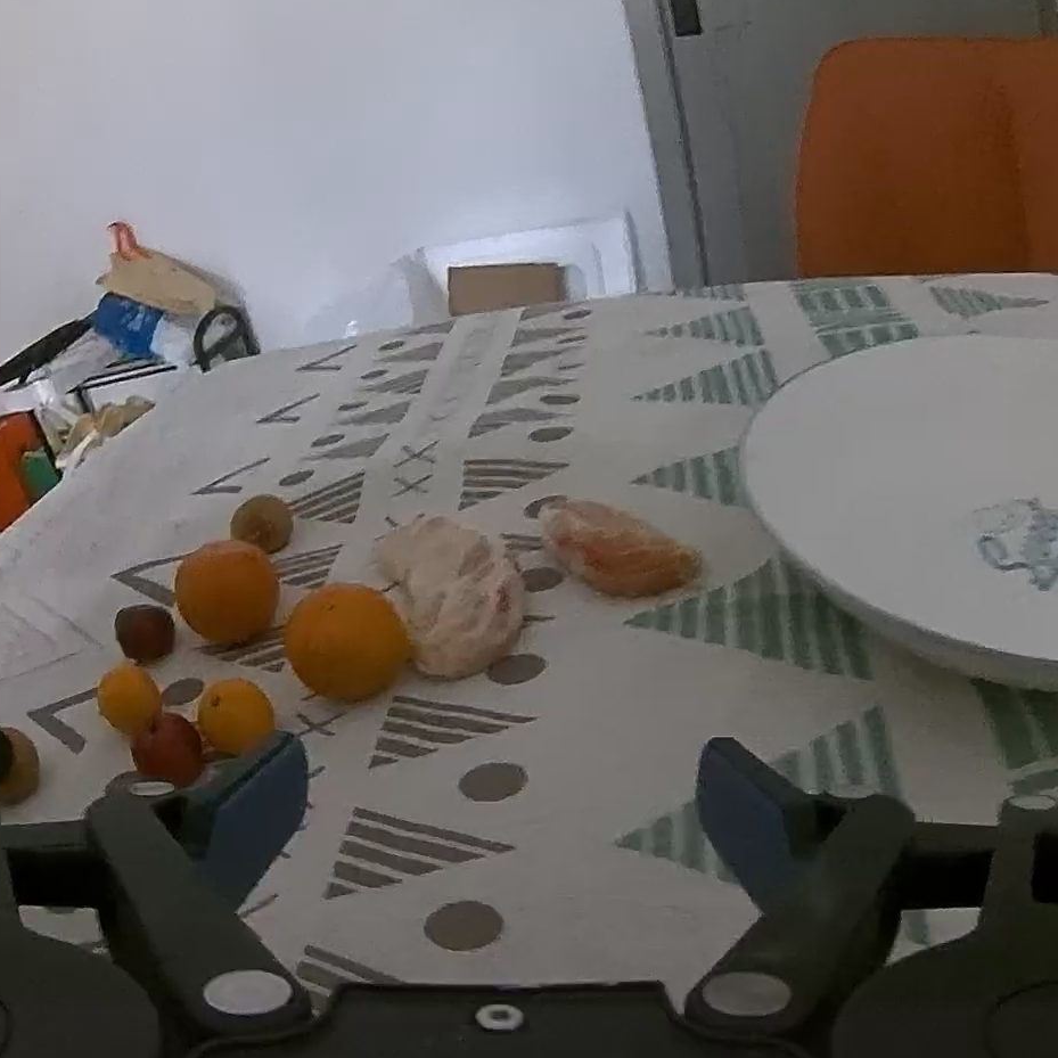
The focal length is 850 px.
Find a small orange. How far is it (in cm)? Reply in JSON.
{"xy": [231, 710], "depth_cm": 25.7}
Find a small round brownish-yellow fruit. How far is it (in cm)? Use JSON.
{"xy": [256, 515], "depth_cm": 36.3}
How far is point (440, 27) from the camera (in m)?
1.507
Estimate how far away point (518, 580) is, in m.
0.292
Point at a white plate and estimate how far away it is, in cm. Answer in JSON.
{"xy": [1041, 515], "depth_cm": 26.3}
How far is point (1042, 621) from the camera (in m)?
0.221
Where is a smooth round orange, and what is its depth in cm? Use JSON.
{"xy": [345, 633], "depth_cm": 26.3}
